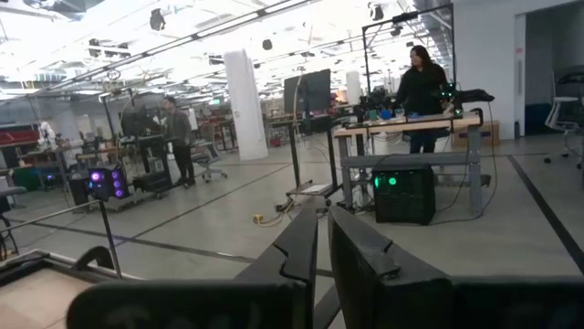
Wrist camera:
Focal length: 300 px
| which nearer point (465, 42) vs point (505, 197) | Point (505, 197). |
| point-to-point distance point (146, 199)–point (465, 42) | 17.4 feet. |
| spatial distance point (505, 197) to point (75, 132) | 18.8 feet. |
